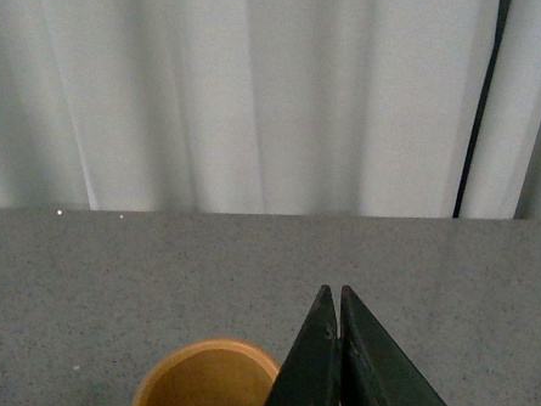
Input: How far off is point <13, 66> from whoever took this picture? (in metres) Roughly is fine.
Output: 0.56
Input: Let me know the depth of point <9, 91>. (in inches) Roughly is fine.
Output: 22
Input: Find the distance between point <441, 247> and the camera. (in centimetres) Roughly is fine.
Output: 54
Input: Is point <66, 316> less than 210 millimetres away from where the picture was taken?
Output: No.
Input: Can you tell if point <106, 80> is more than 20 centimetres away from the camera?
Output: Yes.
